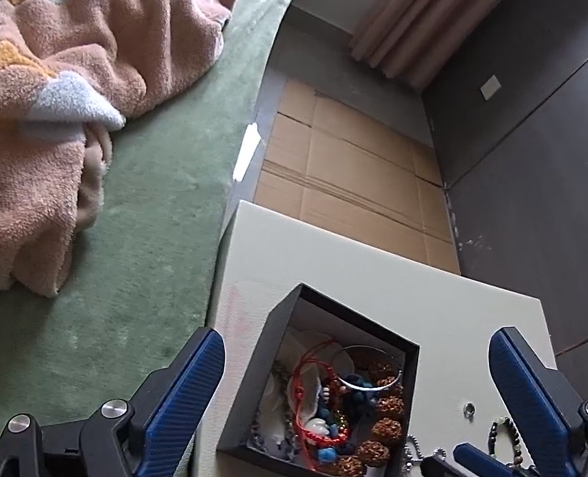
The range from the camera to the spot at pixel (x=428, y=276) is 38.8 cm.
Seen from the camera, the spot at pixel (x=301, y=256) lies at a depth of 33.1 cm.
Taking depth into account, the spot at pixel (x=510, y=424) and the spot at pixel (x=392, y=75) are 154.5 cm apart.
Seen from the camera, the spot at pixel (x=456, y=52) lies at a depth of 149.2 cm.
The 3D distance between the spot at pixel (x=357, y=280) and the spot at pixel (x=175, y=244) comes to 16.7 cm.
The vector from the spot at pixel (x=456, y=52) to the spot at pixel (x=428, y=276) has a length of 155.7 cm.
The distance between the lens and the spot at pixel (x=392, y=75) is 153.1 cm.
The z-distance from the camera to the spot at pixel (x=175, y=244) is 28.5 cm.
